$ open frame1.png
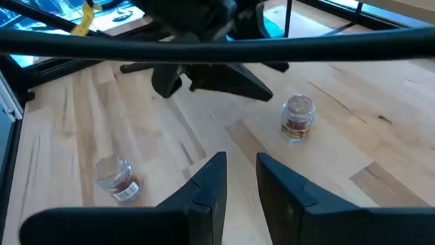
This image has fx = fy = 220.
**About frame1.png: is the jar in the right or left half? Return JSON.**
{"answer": "right"}

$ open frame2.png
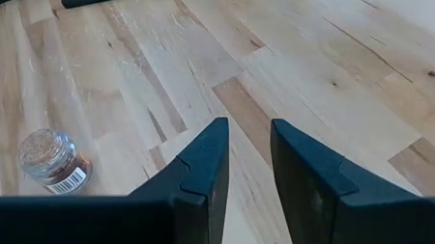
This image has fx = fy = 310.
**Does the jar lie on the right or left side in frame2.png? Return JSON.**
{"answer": "left"}

